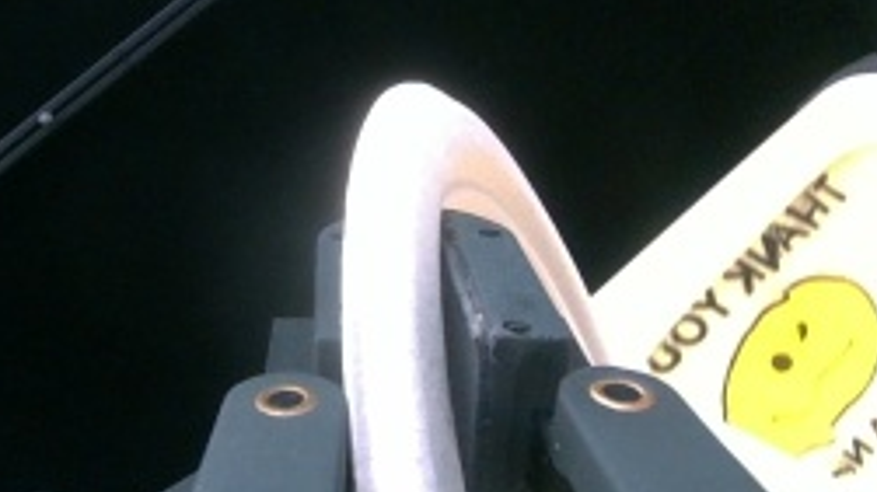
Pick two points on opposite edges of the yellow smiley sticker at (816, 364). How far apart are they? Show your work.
Real size ≈ 5.7 cm
Edges: (750, 332), (866, 389)
Size in the image = √((866 − 750)² + (389 − 332)²) = 129 px
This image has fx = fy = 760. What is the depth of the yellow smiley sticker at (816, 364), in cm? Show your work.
Depth = focal length × real size / size in the image = 760 × 5.7 / 129 = 33.6 cm
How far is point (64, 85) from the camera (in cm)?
119.4
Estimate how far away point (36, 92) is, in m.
1.186
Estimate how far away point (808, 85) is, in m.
1.533
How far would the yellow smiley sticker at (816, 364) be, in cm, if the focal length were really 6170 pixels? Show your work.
Depth = focal length × real size / size in the image = 6170 × 5.7 / 129 = 272.6 cm
